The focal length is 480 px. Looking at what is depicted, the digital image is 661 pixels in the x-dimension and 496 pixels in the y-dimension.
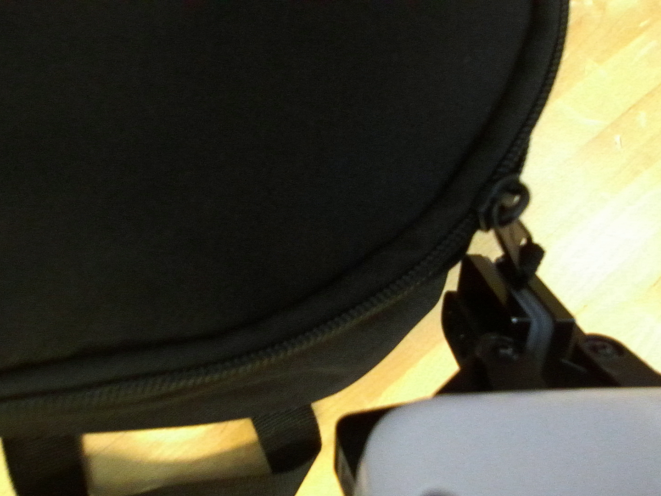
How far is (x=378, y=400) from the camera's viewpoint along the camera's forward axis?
22.0 cm

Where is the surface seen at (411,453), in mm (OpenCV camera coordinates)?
(12, 31, 73)

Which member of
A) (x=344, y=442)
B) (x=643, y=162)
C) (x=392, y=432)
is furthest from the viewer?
(x=643, y=162)

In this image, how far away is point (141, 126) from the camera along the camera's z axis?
4.94 inches

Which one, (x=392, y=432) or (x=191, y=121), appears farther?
(x=191, y=121)

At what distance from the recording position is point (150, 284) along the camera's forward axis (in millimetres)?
118

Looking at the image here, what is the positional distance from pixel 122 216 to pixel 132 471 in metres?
0.131

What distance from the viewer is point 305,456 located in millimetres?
195

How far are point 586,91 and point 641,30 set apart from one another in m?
0.057

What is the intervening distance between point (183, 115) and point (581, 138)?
22.5 cm

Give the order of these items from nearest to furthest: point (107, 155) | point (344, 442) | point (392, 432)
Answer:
point (392, 432), point (344, 442), point (107, 155)

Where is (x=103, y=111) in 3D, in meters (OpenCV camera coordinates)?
(-0.060, -0.036, 0.125)

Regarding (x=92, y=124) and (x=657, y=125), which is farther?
(x=657, y=125)

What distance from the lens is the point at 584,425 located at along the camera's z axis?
7.7 cm

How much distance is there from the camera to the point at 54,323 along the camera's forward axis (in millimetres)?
112

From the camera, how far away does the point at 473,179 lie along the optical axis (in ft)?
0.426

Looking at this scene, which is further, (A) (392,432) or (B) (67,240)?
(B) (67,240)

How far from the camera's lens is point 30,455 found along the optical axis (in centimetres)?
18.5

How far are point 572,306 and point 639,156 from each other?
9.4 cm

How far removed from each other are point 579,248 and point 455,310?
0.464 ft

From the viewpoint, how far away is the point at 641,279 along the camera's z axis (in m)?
0.253

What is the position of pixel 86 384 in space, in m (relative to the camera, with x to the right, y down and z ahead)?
(-0.057, 0.032, 0.109)

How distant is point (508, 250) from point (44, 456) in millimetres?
191
